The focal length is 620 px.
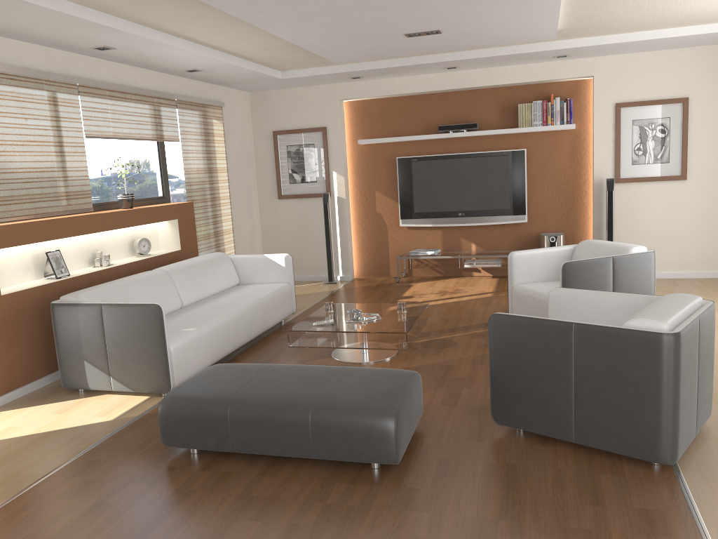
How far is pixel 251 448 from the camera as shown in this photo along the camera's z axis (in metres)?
3.10

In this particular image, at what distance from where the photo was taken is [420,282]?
25.4 feet

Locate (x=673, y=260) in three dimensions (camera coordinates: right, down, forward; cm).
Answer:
(357, -10, 706)

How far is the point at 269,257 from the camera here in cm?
612

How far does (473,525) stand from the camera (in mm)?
2502

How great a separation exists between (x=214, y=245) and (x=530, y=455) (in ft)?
16.3

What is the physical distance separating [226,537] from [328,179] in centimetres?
593

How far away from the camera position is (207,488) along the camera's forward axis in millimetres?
2925

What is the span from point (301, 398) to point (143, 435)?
114cm

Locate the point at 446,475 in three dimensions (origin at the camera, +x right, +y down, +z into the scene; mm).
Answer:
(413, 965, 2915)

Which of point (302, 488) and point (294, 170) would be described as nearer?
point (302, 488)

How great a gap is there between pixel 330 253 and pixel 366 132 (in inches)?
63.8

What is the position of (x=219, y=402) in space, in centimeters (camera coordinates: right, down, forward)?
(-71, 67, 314)

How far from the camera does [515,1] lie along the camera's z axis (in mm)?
4270

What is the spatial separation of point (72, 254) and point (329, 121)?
12.4 ft

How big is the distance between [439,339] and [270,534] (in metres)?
2.90

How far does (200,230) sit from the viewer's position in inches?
272

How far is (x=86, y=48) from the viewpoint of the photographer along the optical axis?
493 centimetres

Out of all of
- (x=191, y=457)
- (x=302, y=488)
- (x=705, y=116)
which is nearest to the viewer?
(x=302, y=488)

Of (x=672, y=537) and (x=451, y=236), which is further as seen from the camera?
(x=451, y=236)

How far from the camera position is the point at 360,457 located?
294cm

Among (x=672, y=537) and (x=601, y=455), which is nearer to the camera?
(x=672, y=537)

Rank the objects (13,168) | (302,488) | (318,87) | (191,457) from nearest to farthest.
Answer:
(302,488) < (191,457) < (13,168) < (318,87)
